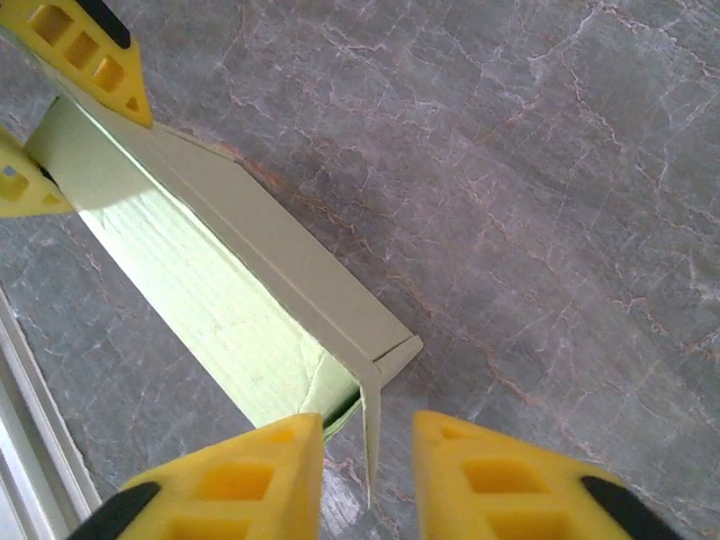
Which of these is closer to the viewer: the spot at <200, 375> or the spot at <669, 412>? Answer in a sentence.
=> The nearer to the camera, of the spot at <200, 375> and the spot at <669, 412>, is the spot at <669, 412>.
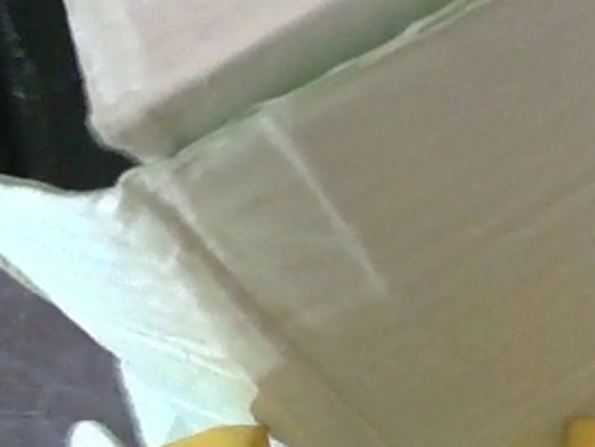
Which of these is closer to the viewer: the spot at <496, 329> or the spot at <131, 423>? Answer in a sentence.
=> The nearer to the camera, of the spot at <496, 329> and the spot at <131, 423>, is the spot at <496, 329>.
